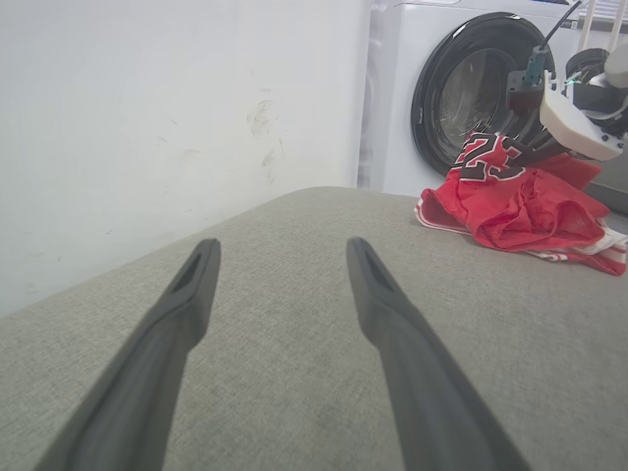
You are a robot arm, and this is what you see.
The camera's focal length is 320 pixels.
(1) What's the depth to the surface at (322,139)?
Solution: 878 mm.
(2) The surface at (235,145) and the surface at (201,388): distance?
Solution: 515 mm.
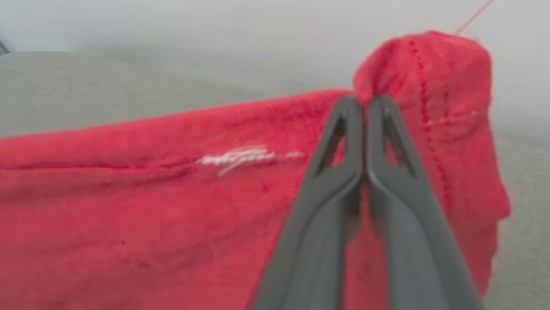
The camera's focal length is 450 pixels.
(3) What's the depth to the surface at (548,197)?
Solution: 391 mm.
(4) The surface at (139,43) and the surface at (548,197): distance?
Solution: 721 mm.
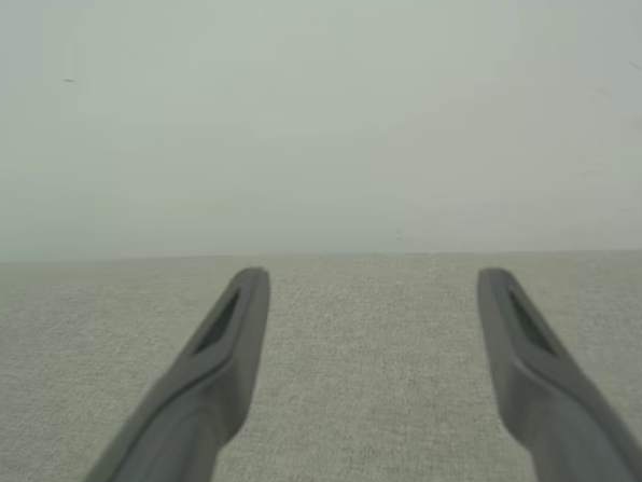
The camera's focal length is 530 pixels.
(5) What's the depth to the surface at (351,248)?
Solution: 638 mm.
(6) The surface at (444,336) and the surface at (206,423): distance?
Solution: 266 mm.
